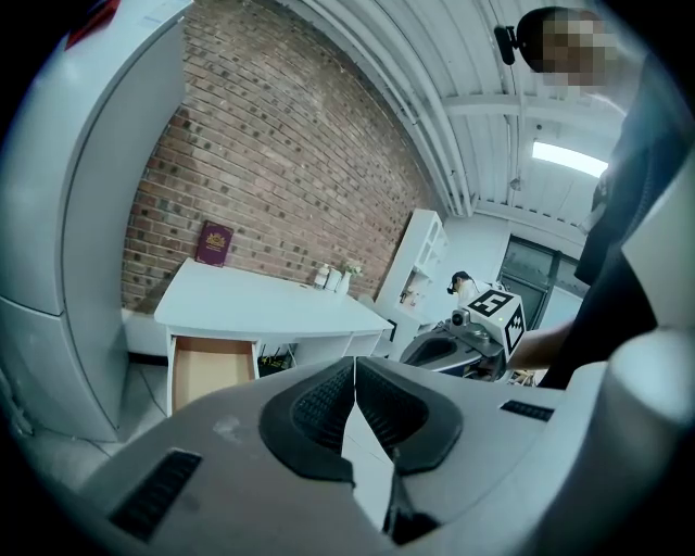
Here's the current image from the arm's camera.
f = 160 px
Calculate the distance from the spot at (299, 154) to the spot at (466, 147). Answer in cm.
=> About 207.0 cm.
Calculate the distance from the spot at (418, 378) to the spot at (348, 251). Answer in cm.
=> About 138.1 cm.
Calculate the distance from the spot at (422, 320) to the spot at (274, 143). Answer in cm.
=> About 195.9 cm.
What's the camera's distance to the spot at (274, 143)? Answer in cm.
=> About 73.2 cm.
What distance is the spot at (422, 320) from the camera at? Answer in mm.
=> About 1656 mm.
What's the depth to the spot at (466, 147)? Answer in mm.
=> About 1479 mm.
